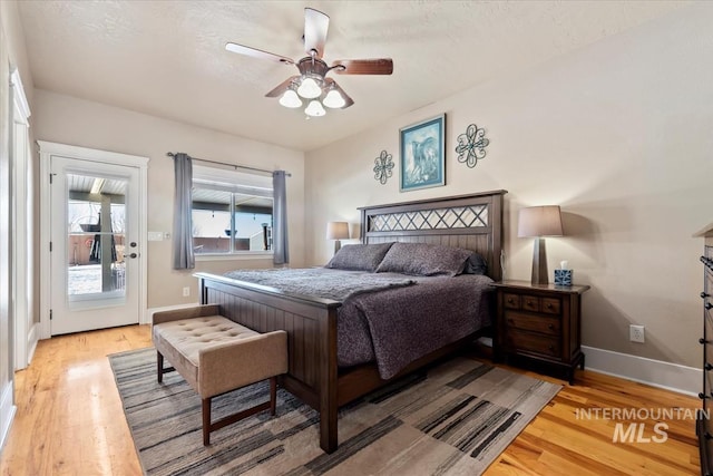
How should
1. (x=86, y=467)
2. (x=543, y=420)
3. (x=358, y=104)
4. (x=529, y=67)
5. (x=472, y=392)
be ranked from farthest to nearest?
(x=358, y=104) → (x=529, y=67) → (x=472, y=392) → (x=543, y=420) → (x=86, y=467)

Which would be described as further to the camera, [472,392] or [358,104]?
[358,104]

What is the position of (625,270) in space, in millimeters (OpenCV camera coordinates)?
(2095, 252, 2479)

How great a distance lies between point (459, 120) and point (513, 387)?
2661mm

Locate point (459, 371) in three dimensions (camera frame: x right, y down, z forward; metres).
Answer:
(0.83, 1.08, 2.57)

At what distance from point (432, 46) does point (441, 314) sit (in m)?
2.20

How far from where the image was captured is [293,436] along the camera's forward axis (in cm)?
171

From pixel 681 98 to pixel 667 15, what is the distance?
63 cm

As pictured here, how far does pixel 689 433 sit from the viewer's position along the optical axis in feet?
5.74

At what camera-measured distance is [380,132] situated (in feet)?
14.5

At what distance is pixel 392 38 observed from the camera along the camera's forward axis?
2574mm

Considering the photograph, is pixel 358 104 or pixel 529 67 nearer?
pixel 529 67

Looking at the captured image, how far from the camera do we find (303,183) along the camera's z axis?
5.76 m

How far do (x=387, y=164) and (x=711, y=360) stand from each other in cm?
351

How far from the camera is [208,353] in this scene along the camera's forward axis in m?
1.59

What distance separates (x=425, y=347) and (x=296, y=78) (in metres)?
2.18

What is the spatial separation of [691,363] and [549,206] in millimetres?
1406

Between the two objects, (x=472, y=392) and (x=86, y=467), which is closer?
(x=86, y=467)

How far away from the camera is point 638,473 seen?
1.45 metres

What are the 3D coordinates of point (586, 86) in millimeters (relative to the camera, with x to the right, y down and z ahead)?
(1927, -1269, 2666)

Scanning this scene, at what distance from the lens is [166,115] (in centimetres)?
413

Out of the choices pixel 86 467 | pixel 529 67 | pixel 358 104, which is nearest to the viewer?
pixel 86 467

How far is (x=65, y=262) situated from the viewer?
141 inches
